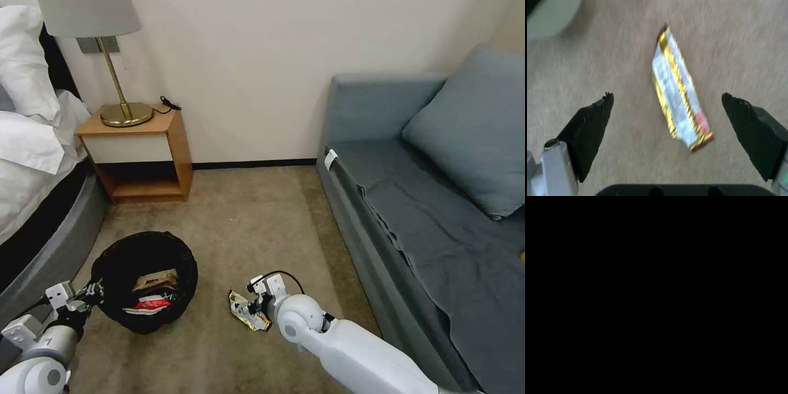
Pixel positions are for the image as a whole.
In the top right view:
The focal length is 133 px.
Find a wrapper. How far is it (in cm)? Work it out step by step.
Position in the image: (679, 106)
Endpoints: (658, 96), (693, 83)
Apparent size = sqrt((693 - 658)^2 + (96 - 83)^2) = 37 px
Real size ≈ 7.5 cm
Distance from the camera = focal length * real size / apparent size = 133 * 7.5 / 37 = 27.0 cm
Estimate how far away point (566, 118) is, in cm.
31.1
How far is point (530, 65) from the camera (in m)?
0.347
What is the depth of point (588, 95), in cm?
31.3
